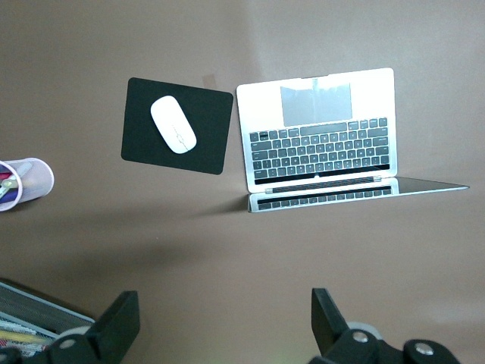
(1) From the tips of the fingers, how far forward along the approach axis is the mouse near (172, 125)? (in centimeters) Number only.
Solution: 40.6
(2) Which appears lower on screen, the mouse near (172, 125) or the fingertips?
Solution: the fingertips
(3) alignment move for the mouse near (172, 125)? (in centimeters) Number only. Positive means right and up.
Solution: (-12.8, +14.0)
